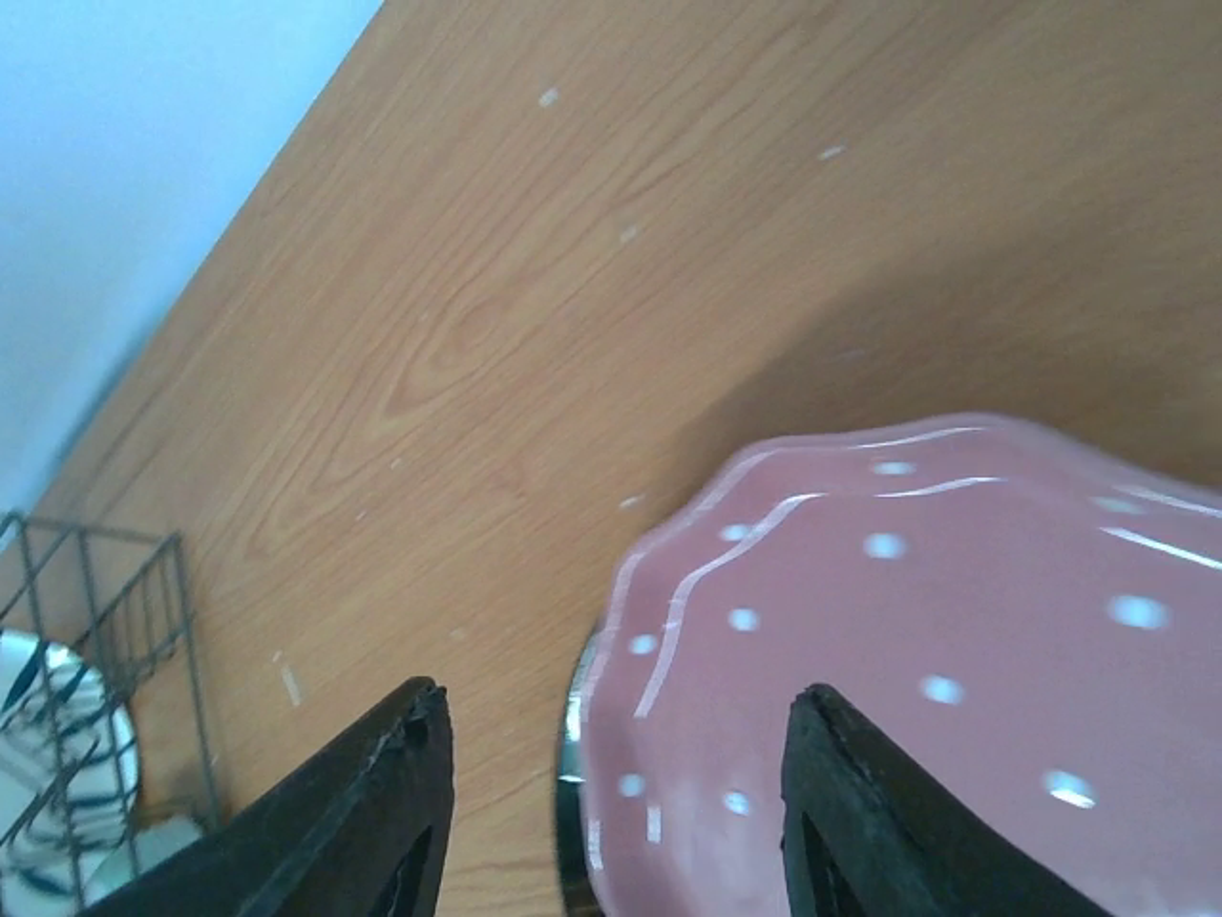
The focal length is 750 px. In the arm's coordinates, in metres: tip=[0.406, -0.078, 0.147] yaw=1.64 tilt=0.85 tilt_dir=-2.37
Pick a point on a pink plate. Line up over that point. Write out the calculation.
Pink plate: at (917, 650)
Spot straight below the gripper: (883, 631)
Offset right in the image ≈ 0.008 m
Offset up in the image ≈ -0.005 m
Image right, in the arm's axes = (cos(yaw), sin(yaw)) = (cos(1.64), sin(1.64)) = (-0.069, 0.998)
Image up, in the arm's axes = (-sin(yaw), cos(yaw)) = (-0.998, -0.069)
Move = offset right * image right + offset up * image up = 0.008 * (-0.069, 0.998) + (-0.005) * (-0.998, -0.069) = (0.004, 0.008) m
Goal = tip + move = (0.406, -0.078) + (0.004, 0.008) = (0.410, -0.070) m
Distance to move = sqrt(0.004^2 + 0.008^2) = 0.009 m
Lined up before the move (within 0.02 m)? 0.009 < 0.02, so yes
